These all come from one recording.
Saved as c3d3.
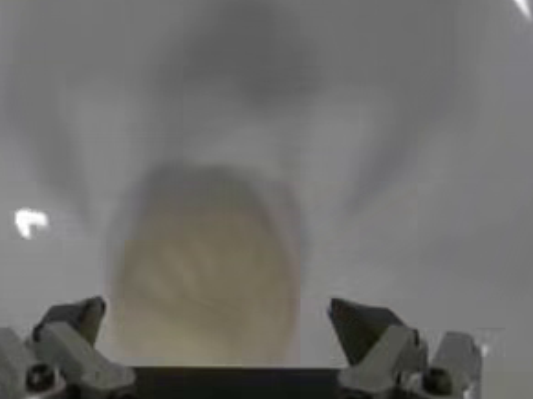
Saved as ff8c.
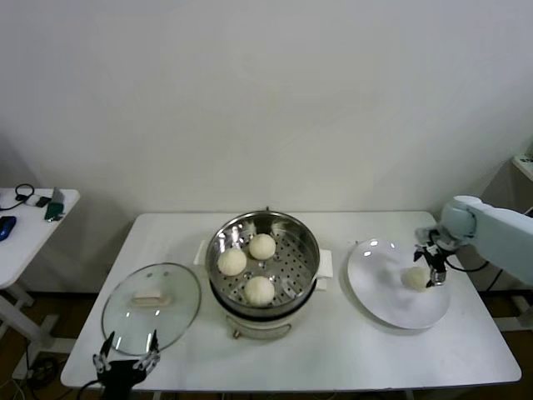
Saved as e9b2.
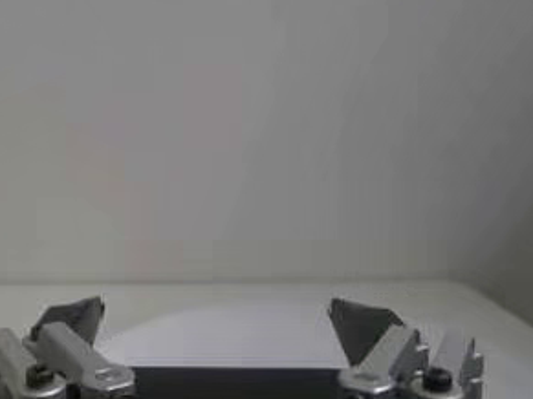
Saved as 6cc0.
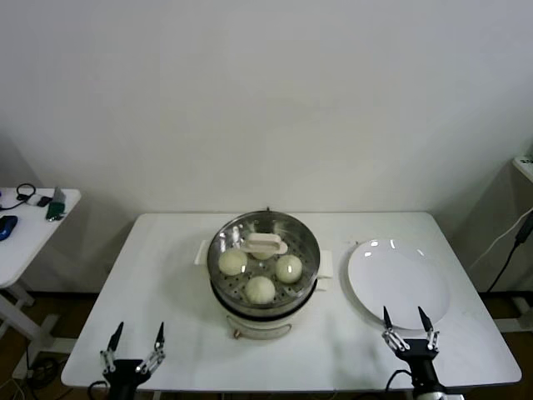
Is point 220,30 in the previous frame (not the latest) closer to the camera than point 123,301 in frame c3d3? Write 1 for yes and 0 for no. 0
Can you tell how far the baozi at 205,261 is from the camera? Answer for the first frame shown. Around 0.265 m.
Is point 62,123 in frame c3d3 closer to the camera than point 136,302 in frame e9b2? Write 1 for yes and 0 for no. 1
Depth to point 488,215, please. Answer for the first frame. Around 0.277 m.
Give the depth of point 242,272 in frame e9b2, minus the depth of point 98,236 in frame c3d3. 0.459 m.
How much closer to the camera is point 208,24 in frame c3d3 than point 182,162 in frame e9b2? 0.422 m.
